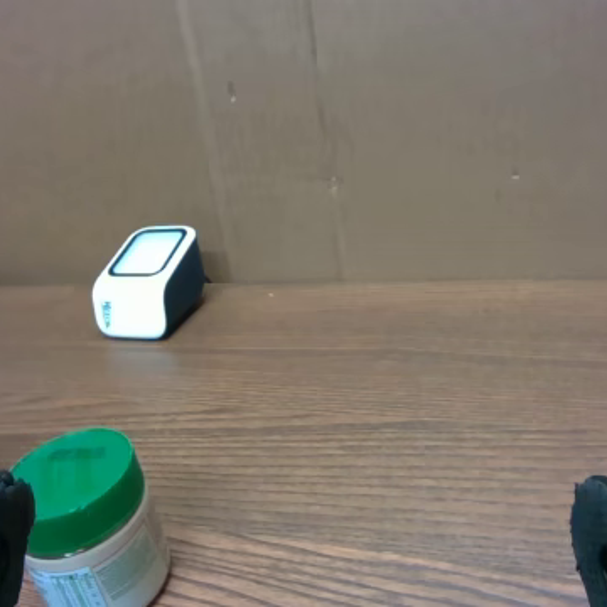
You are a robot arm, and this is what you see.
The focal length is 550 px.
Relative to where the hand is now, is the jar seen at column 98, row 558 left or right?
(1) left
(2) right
1
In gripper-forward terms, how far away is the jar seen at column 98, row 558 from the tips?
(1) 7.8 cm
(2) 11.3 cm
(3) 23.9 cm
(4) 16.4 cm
2
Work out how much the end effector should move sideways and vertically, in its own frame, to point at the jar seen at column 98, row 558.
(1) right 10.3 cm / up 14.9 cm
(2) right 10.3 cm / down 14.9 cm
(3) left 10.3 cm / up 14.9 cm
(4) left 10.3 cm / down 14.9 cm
4
